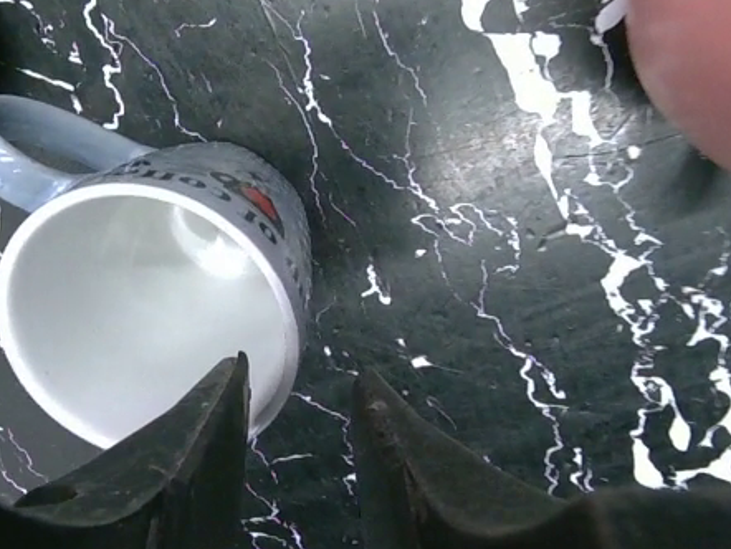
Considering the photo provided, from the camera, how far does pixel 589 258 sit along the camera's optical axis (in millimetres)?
221

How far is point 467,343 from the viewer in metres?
0.235

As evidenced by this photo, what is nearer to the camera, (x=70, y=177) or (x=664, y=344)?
(x=70, y=177)

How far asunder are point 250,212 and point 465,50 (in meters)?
0.097

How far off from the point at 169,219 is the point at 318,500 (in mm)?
135

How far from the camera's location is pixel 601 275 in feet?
0.734

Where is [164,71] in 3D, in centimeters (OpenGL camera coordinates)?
(-6.3, 6.4, -20.0)

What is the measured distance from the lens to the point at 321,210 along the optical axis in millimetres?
217

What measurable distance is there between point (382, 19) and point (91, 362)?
12.7 centimetres

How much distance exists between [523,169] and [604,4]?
51 millimetres

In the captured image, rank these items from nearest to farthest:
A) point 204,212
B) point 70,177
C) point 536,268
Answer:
point 204,212 → point 70,177 → point 536,268

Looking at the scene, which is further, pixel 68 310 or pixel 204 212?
pixel 68 310

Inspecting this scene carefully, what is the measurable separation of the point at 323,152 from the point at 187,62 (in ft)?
0.166

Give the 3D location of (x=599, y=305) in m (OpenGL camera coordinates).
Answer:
(0.079, -0.011, -0.228)

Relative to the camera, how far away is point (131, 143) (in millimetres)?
184

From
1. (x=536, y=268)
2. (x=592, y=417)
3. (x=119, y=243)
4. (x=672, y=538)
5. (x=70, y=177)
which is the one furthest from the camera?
(x=592, y=417)

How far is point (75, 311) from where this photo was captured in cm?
15.2

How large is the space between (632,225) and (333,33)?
11.3 centimetres

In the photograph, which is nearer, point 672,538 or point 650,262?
point 672,538

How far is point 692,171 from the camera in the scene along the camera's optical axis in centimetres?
20.9

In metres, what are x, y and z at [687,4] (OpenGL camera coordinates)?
(0.061, 0.052, -0.130)

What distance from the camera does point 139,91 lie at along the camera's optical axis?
0.663ft

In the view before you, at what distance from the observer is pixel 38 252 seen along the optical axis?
0.443 feet
